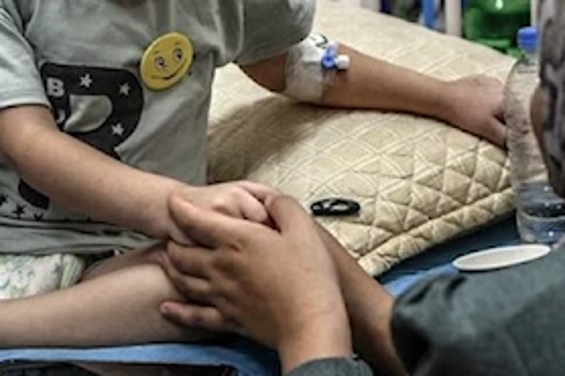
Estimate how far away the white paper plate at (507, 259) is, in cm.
148.6
